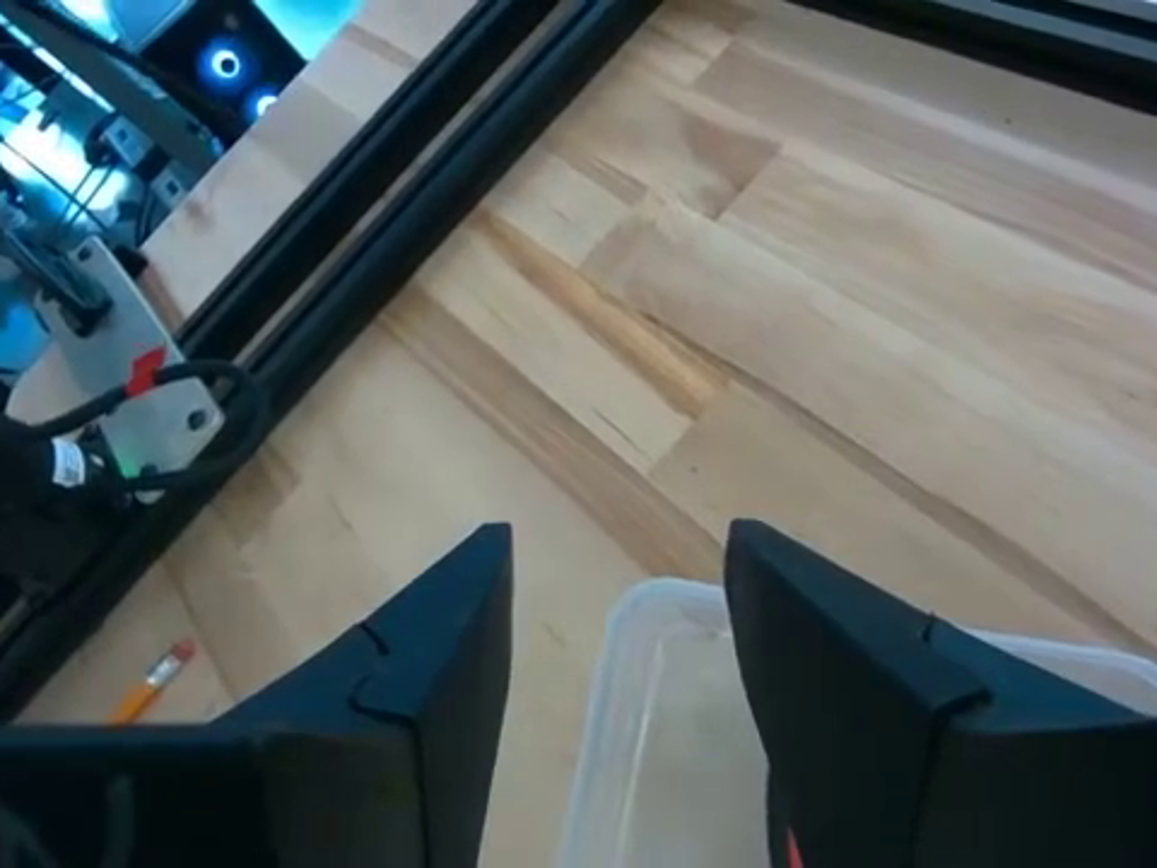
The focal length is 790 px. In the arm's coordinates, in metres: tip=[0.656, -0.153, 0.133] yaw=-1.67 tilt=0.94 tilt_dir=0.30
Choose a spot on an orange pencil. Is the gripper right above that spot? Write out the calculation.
Orange pencil: at (141, 698)
Spot straight below the gripper: (830, 699)
Gap right in the image ≈ -0.264 m
Gap up in the image ≈ 0.015 m
Image right, in the arm's axes = (cos(yaw), sin(yaw)) = (cos(-1.67), sin(-1.67)) = (-0.099, -0.995)
Image up, in the arm's axes = (-sin(yaw), cos(yaw)) = (0.995, -0.099)
Move = gap right × image right + gap up × image up = -0.264 × (-0.099, -0.995) + 0.015 × (0.995, -0.099) = (0.041, 0.261) m
Target = tip + move = (0.656, -0.153) + (0.041, 0.261) = (0.697, 0.108) m
Length of the move = √(0.041² + 0.261²) = 0.264 m
Lined up (within 0.02 m)? 0.264 ≥ 0.02, so no
